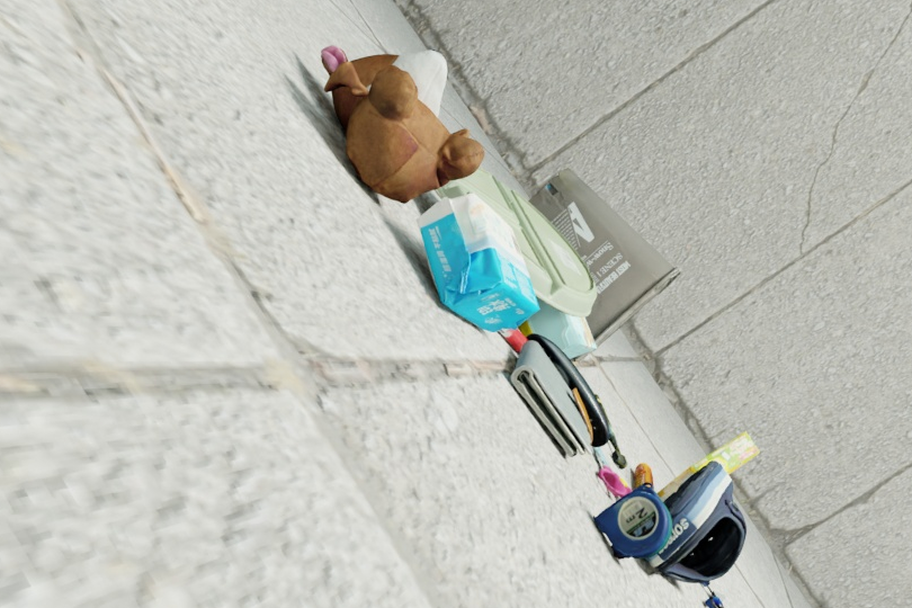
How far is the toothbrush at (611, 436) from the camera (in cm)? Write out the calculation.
Opposite edges: (595, 396), (625, 468)
True size across the view ≈ 9.5 cm
Apparent size = √((625 - 595)² + (468 - 396)²) = 78 px
Focal length ≈ 1030 px
Depth = focal length × true size / apparent size = 1030 × 9.5 / 78 = 125.4 cm
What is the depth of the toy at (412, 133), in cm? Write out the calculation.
Opposite edges: (336, 46), (402, 203)
True size across the view ≈ 15.1 cm
Apparent size = √((402 - 336)² + (203 - 46)²) = 170 px
Depth = focal length × true size / apparent size = 1030 × 15.1 / 170 = 91.5 cm
